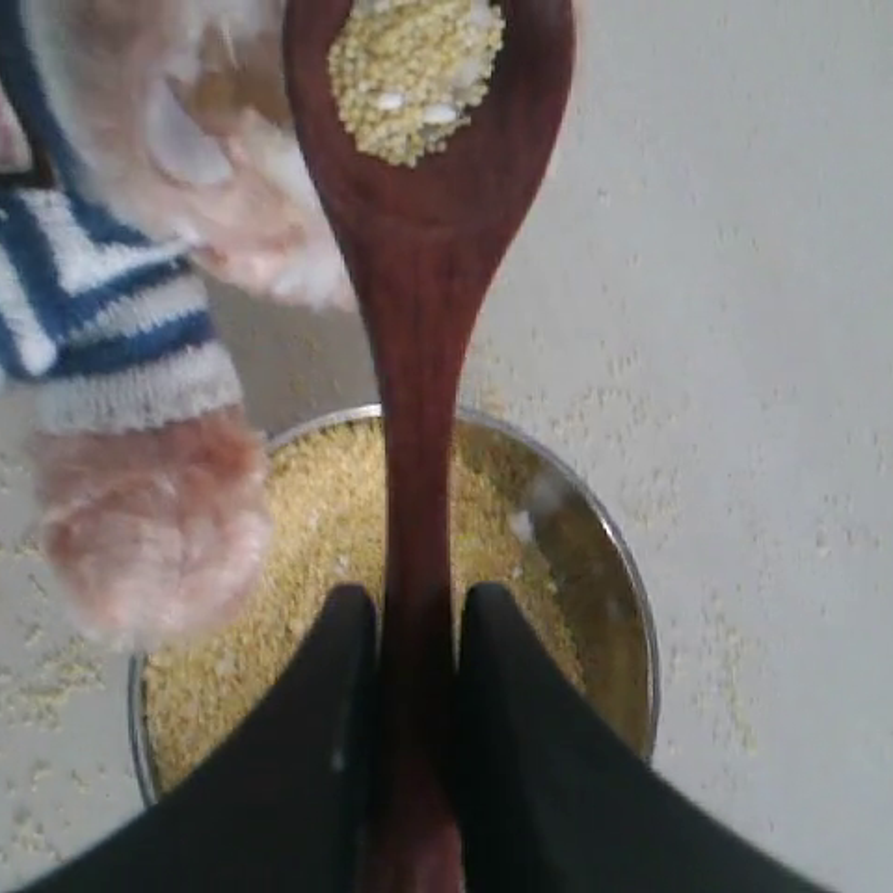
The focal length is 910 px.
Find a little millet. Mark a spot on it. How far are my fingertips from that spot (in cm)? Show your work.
Where the fingertips would meet: at (417, 652), depth: about 12.0 cm
Little millet: at (412, 53), depth: about 11.1 cm
Ahead = object depth - fingertip depth = 11.1 - 12.0 = -0.9 cm
Right of the fingertips: about -0.1 cm
Down from the fingertips: about -7.5 cm
Total distance = sqrt(ahead^2 + right^2 + down^2) = sqrt((-0.9)^2 + (-0.1)^2 + (-7.5)^2) = 7.6 cm
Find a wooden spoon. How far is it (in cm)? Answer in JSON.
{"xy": [423, 261], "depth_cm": 10.9}
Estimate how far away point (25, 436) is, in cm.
27.6
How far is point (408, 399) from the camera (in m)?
0.11
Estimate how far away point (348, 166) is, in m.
0.11
